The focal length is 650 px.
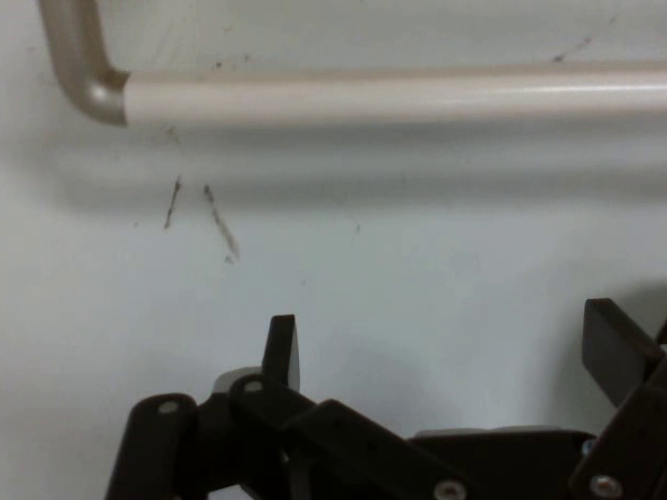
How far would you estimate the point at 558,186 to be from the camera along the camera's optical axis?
326 mm

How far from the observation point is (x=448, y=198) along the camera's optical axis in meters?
0.324

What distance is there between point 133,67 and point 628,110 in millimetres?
248

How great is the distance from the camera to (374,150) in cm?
33.3

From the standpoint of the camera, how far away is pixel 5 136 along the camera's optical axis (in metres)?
0.335

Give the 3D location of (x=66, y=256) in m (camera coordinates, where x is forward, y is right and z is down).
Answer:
(0.310, -0.126, 0.003)

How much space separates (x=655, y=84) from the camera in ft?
0.714

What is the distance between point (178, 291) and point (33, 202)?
0.285ft

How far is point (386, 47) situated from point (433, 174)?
81mm

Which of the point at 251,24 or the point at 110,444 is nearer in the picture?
the point at 110,444

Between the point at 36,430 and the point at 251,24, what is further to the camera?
the point at 251,24

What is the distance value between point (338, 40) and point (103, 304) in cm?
18.6

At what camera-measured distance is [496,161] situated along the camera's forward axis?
33.1cm

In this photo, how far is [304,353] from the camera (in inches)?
11.55

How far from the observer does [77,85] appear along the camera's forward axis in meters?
0.224

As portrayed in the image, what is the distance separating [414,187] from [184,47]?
14.7 cm

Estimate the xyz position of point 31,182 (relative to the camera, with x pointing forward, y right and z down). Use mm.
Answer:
(325, -149, -34)

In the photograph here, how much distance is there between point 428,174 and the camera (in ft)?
1.078

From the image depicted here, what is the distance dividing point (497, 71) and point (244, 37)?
0.180 meters

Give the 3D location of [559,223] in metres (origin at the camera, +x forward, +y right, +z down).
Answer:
(0.319, 0.110, -0.013)

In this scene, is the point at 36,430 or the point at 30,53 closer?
the point at 36,430
